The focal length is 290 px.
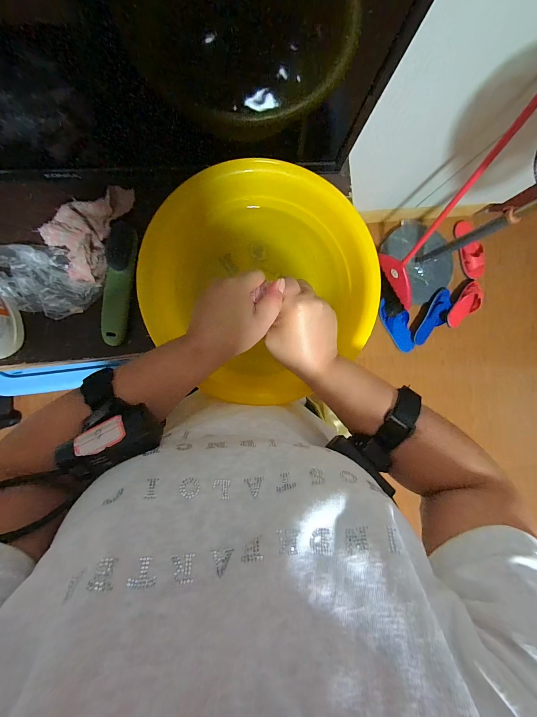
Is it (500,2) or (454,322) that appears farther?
(454,322)

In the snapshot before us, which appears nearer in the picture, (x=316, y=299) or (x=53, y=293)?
(x=316, y=299)

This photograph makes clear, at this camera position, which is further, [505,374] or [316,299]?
[505,374]

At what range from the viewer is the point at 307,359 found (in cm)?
28.8

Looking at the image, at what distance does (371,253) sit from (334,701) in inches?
14.60

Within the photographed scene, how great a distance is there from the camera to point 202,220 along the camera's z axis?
374 mm

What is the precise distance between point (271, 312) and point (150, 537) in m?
0.19

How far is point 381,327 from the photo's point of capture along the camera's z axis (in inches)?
48.70

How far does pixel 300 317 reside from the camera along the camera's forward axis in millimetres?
280

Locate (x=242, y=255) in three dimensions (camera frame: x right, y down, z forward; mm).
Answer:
(-39, -152, 427)

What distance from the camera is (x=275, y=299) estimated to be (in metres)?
0.27

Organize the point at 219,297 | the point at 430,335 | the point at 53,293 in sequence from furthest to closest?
the point at 430,335
the point at 53,293
the point at 219,297

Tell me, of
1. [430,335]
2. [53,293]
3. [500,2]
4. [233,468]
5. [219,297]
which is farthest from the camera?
[430,335]

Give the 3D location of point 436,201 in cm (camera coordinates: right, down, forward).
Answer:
(64.2, -59.9, 110.4)

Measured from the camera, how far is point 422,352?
1.28 metres

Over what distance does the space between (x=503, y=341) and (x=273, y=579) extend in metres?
1.60

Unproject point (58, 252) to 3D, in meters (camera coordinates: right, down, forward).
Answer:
(-0.300, -0.152, 0.413)

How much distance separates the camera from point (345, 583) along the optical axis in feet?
0.53

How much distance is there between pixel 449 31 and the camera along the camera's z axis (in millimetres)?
742

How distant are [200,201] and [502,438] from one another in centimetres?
166.4

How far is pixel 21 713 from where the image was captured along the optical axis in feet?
0.36

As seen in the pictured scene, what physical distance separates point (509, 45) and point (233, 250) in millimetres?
909

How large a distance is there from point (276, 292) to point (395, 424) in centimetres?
16.9
